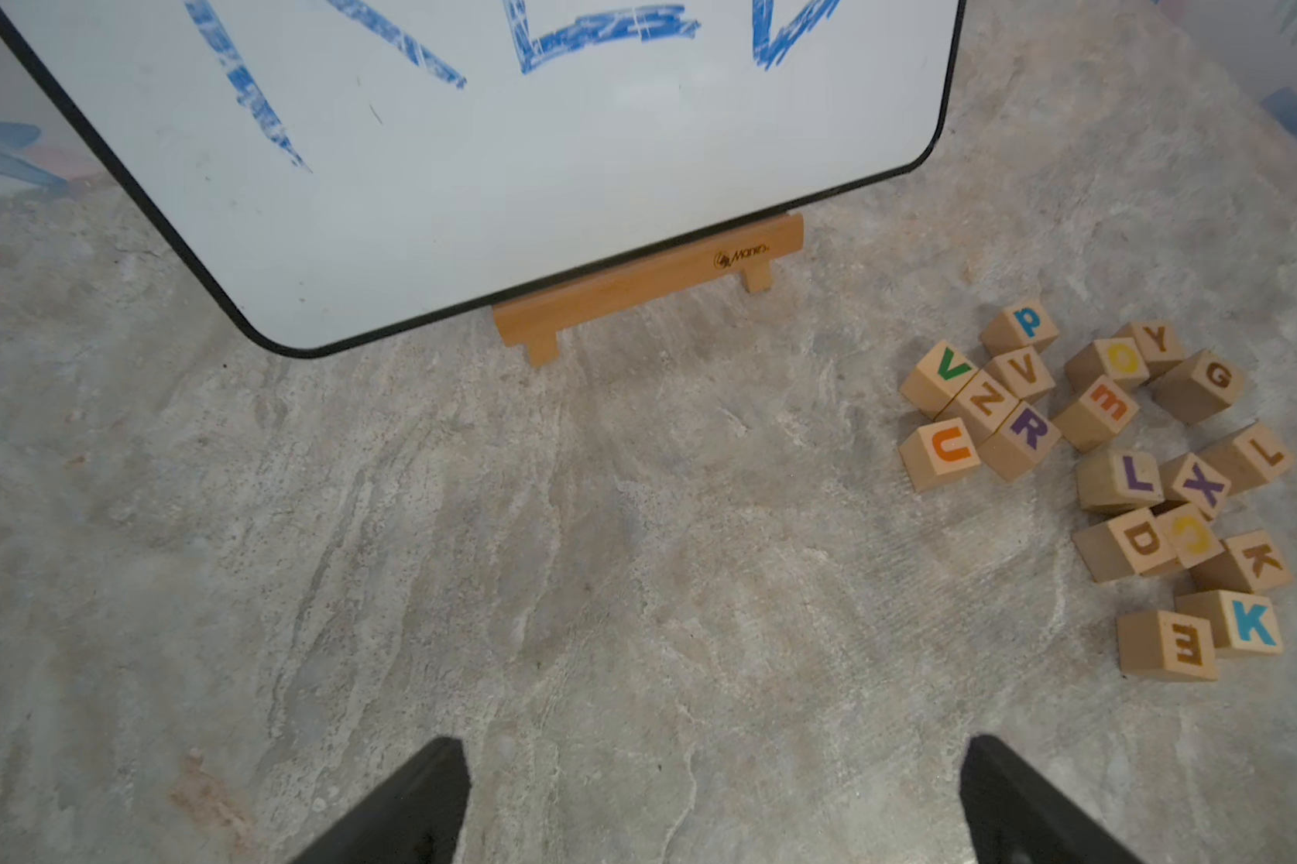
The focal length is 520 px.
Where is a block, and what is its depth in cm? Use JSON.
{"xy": [1164, 643], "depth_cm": 27.5}
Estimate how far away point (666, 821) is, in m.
0.255
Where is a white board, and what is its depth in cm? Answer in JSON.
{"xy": [452, 163], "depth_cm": 24.7}
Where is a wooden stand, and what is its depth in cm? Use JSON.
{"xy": [741, 250], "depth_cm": 31.3}
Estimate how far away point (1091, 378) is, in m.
0.347
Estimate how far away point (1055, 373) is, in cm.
36.7
